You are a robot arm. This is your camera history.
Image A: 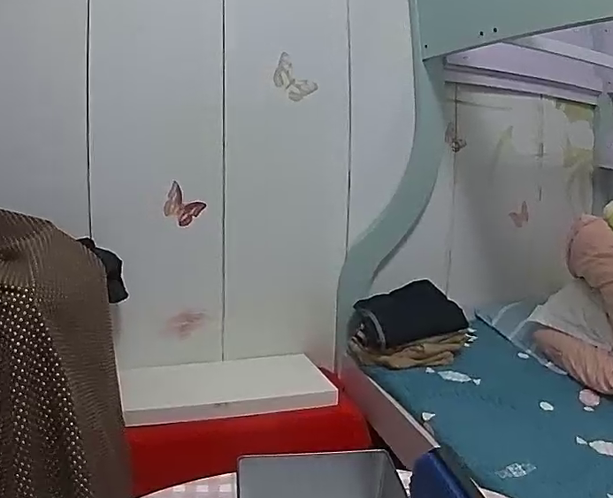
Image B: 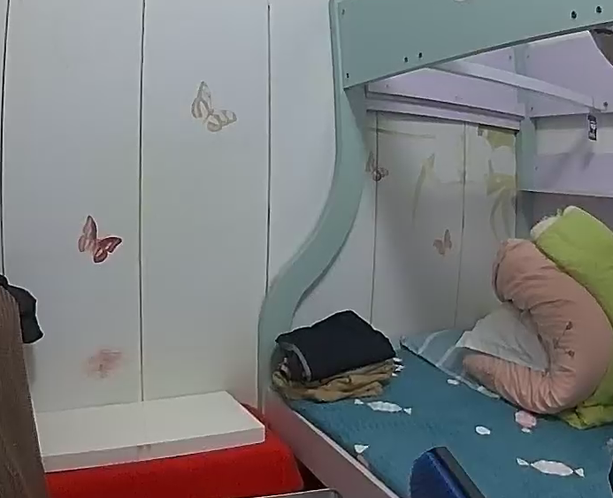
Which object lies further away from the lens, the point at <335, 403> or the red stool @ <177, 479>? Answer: the point at <335, 403>
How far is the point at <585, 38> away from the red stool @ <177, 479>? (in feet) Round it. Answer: approx. 7 feet
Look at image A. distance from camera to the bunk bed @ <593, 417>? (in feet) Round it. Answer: approx. 4 feet
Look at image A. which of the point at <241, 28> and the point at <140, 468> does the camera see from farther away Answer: the point at <241, 28>
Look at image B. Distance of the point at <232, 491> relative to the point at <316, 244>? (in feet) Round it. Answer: approx. 3 feet
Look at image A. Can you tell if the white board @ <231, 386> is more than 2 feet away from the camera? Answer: yes
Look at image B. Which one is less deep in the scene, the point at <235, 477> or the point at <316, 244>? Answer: the point at <235, 477>
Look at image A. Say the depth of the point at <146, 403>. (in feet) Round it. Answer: approx. 5 feet
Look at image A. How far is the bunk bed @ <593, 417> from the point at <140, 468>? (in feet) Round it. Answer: approx. 4 feet
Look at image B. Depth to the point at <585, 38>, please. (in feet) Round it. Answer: approx. 6 feet
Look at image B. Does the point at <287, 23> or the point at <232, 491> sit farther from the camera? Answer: the point at <287, 23>
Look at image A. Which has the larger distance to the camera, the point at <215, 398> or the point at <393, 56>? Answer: the point at <393, 56>
